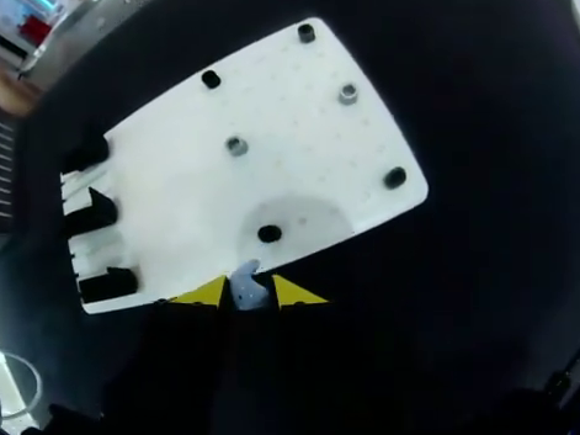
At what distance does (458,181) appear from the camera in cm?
14.2

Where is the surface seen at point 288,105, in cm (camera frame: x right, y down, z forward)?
(0.0, -7.2, 15.7)

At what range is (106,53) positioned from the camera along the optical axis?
209 mm

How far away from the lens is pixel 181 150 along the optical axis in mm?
170

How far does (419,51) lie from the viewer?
0.150m

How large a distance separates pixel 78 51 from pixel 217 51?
7.530 feet

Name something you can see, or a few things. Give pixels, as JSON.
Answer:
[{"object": "small light blue earbud", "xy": [248, 287]}]

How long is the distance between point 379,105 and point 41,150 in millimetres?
392

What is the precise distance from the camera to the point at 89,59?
0.216m

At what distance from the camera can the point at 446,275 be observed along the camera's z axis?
14.0 centimetres

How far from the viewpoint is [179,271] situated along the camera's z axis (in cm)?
16.6

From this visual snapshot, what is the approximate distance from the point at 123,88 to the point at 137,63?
0.030m

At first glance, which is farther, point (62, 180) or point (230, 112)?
point (62, 180)

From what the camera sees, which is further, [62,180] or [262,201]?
[62,180]

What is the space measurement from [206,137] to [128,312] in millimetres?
154

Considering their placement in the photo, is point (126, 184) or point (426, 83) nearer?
point (426, 83)

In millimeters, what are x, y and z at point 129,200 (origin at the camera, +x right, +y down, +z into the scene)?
(-124, -11, 176)

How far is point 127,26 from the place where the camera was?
0.680 ft
